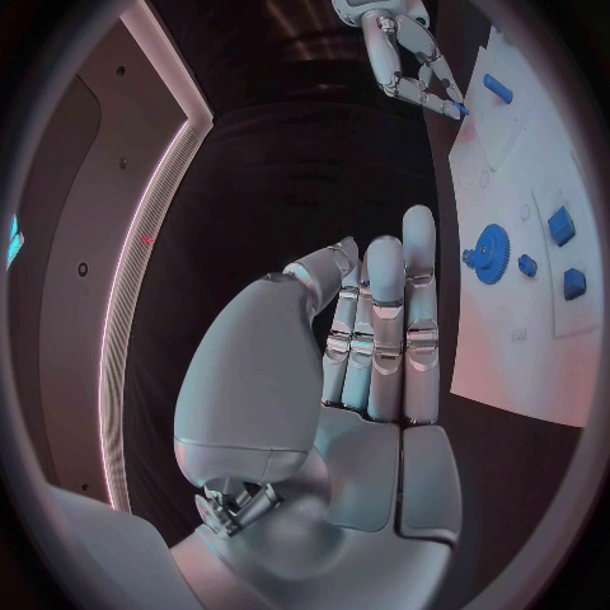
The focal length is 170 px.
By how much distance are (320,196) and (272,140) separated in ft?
1.780

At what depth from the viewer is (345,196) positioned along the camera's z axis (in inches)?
29.56

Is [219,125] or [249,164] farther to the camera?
[219,125]

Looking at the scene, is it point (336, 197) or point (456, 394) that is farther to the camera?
point (336, 197)

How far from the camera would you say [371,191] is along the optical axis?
72.7cm

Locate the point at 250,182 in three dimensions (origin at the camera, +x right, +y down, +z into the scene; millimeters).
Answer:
(-333, -583, 896)

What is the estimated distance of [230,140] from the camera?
1039 mm

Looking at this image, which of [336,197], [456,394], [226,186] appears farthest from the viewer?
[226,186]

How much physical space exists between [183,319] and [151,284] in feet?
1.659

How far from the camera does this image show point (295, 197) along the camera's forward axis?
31.73 inches

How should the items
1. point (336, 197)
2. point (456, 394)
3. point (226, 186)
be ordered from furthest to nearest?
point (226, 186)
point (336, 197)
point (456, 394)

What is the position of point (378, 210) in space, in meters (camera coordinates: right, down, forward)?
(0.319, -0.347, 0.706)

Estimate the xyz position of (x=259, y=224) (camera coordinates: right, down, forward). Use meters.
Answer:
(-0.242, -0.333, 0.828)

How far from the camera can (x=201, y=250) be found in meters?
0.901

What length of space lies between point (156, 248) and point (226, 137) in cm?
90.1

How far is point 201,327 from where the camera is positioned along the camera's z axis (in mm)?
819

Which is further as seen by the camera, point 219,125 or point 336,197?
point 219,125

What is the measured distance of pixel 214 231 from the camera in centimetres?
89.9

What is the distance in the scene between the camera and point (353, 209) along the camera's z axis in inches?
28.78

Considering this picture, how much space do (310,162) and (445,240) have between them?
31.68 inches

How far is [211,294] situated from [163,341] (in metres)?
0.467

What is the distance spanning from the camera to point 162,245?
1.026 meters

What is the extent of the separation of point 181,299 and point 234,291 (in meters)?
0.412
